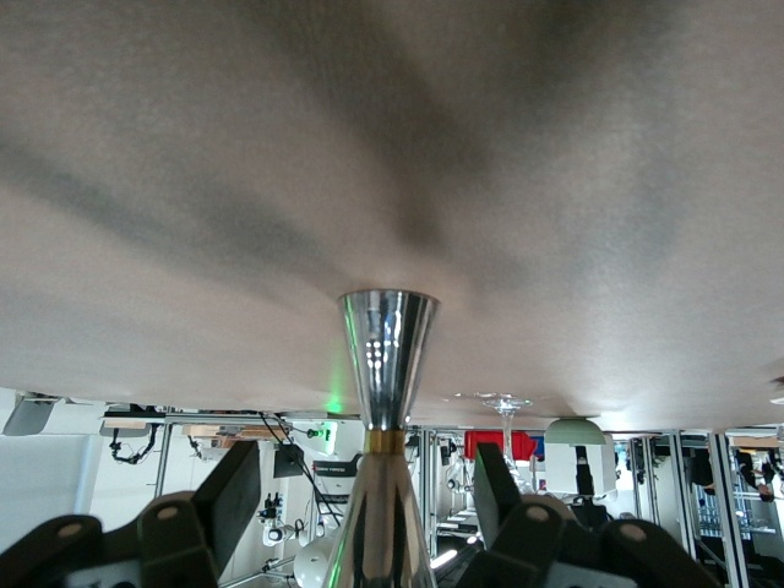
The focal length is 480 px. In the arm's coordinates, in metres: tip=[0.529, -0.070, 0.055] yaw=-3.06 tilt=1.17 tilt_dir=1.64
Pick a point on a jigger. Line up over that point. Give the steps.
Jigger: at (386, 355)
Going straight down, the gripper lands at: (366, 478)
Gap right in the image ~ 0.006 m
Gap up in the image ~ 0.002 m
Image right, in the arm's axes = (cos(yaw), sin(yaw)) = (cos(-3.06), sin(-3.06)) = (-0.997, -0.082)
Image up, in the arm's axes = (-sin(yaw), cos(yaw)) = (0.082, -0.997)
Move = gap right * image right + gap up * image up = 0.006 * (-0.997, -0.082) + 0.002 * (0.082, -0.997) = (-0.006, -0.002) m
New position = tip + move = (0.529, -0.070) + (-0.006, -0.002) = (0.523, -0.072) m
Distance to move = sqrt((-0.006)**2 + (-0.002)**2) = 0.006 m
Lined up already (within 0.02 m)? 0.006 < 0.02, so yes
